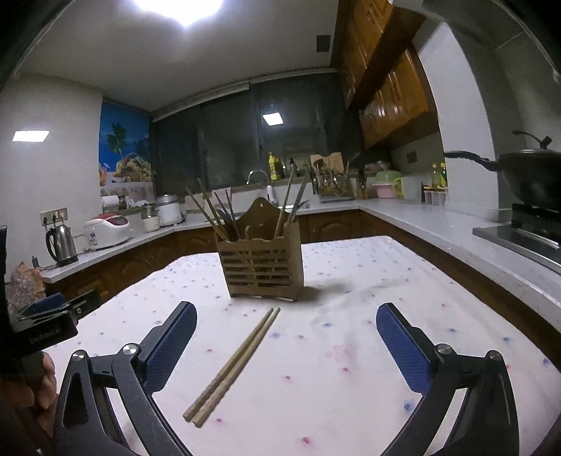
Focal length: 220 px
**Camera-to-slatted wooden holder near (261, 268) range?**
38.2cm

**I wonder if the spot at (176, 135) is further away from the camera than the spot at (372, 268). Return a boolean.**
true

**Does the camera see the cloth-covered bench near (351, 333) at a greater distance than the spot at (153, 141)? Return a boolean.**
false

